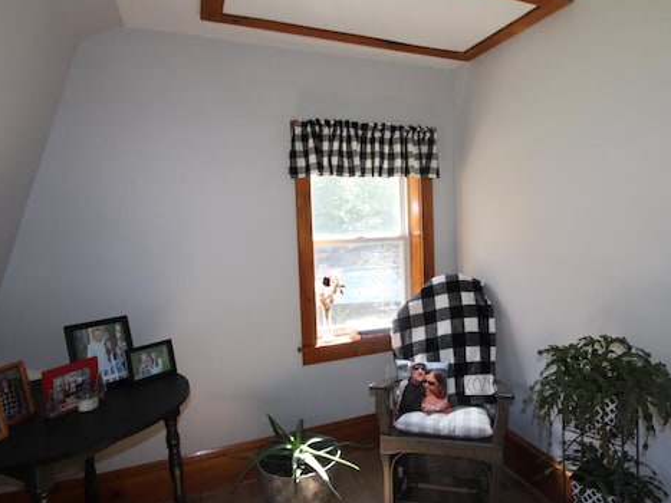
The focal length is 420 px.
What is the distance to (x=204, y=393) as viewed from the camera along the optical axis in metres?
2.33

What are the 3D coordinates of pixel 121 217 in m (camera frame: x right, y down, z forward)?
(-1.01, -0.16, 2.17)

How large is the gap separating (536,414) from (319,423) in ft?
4.00

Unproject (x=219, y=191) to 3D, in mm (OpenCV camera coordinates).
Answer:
(-594, -312, 2305)

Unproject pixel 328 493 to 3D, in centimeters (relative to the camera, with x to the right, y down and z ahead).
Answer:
(-2, 116, 205)

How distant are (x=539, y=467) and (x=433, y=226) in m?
1.48

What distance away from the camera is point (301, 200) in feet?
7.96

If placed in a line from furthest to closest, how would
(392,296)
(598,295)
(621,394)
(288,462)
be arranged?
(392,296), (288,462), (598,295), (621,394)

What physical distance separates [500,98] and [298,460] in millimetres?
2131

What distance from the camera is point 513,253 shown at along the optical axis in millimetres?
2251

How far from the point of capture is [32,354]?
210cm

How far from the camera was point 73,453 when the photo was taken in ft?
4.51

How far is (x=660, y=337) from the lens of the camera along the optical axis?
1491mm

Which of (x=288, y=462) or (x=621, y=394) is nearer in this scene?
(x=621, y=394)

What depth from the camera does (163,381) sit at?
6.30 ft

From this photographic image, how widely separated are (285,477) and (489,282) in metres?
1.50

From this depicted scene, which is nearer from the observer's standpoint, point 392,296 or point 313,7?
point 313,7

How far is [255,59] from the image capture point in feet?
7.60

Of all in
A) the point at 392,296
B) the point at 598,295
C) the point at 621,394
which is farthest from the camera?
the point at 392,296

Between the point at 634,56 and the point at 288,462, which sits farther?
the point at 288,462

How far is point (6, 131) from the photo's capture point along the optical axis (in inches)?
63.5

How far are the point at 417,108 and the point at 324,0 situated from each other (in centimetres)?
100

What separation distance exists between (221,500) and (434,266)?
1759 millimetres
